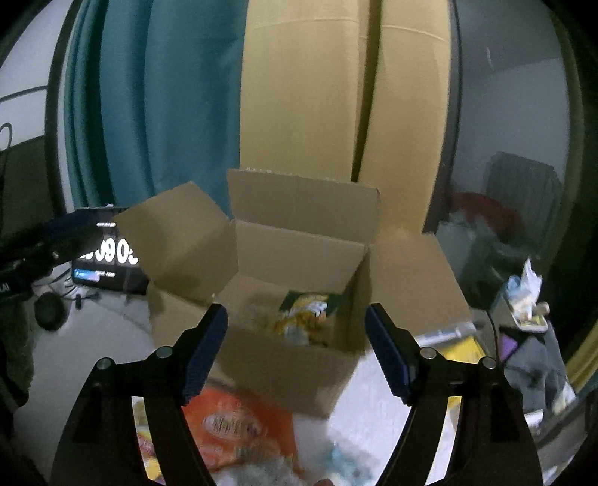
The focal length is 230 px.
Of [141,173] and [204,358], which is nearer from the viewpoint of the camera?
[204,358]

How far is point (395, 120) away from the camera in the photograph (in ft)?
0.84

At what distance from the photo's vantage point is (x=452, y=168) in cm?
32.9

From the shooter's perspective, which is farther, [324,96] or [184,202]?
[184,202]

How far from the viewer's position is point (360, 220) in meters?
0.37

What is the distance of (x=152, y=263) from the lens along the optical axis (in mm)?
272

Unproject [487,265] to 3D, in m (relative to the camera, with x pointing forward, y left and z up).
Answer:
(0.511, -0.576, -0.066)

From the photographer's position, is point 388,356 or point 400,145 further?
point 400,145

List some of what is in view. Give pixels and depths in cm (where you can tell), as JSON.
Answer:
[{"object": "bluish wrapper", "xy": [344, 464]}, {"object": "open cardboard box", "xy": [284, 366], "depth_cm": 21.0}, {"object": "orange snack pack", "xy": [232, 426], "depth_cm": 18.1}]

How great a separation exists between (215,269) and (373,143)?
0.35 m

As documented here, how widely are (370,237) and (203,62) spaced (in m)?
0.44

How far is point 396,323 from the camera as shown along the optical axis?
0.706ft

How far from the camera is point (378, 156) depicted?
300 millimetres

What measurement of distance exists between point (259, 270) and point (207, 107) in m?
0.35

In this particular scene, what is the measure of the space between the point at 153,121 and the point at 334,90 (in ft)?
1.01

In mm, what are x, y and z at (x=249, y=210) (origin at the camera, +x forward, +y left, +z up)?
(424, 87, 63)

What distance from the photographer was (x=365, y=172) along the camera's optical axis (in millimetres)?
324

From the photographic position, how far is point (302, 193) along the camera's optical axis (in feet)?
1.22
